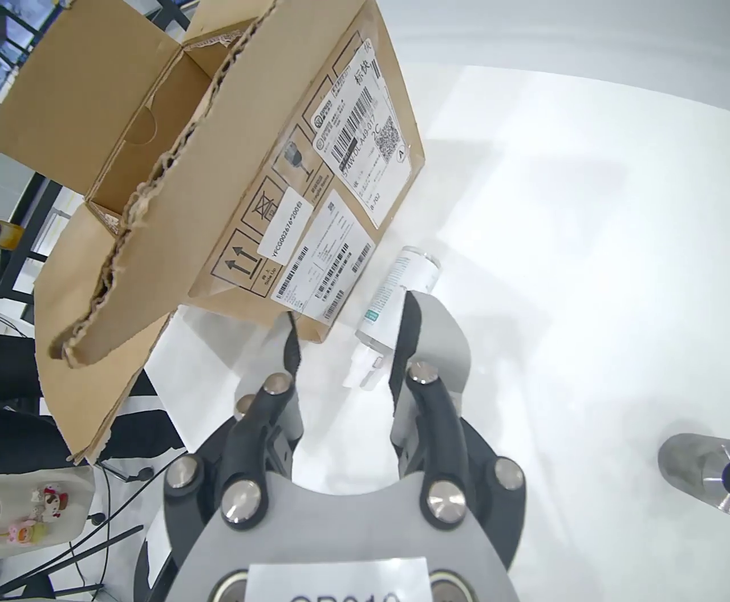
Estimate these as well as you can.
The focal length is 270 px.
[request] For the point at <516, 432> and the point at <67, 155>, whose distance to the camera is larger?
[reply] the point at <67, 155>
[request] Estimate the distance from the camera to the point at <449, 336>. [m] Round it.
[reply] 0.09 m
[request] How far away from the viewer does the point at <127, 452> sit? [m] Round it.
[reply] 0.86 m
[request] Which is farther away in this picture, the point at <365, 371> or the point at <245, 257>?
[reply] the point at <365, 371>
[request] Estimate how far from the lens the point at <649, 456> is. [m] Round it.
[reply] 0.17 m
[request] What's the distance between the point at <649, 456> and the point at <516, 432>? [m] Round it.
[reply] 0.09 m
